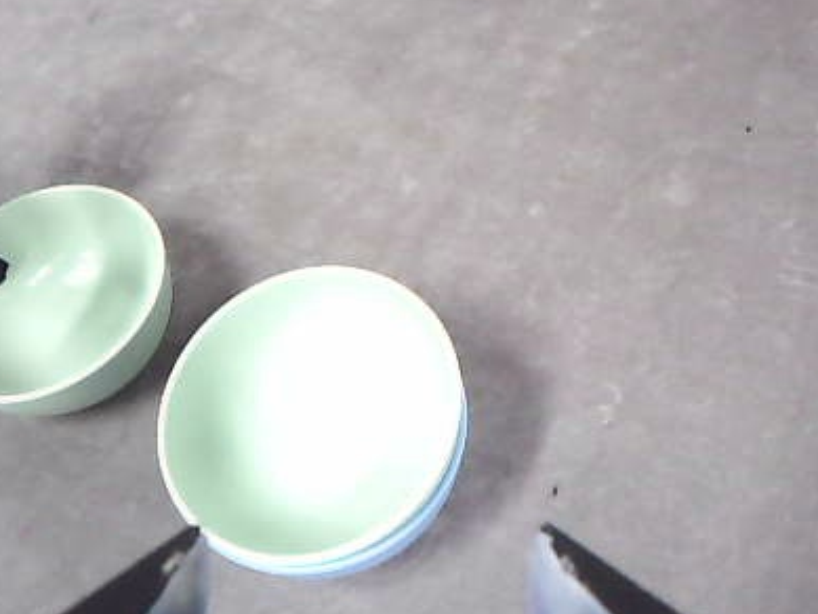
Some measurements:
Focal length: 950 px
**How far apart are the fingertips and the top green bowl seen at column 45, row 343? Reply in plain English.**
Measured from the fingertips, the top green bowl seen at column 45, row 343 is 44 centimeters away.

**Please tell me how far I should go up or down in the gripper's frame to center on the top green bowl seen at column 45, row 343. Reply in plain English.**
In the gripper frame, the vertical correction needed to align with the top green bowl seen at column 45, row 343 is 11 centimeters down.

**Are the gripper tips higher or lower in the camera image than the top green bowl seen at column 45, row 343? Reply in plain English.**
In the camera image, the gripper tips appear lower than the top green bowl seen at column 45, row 343.

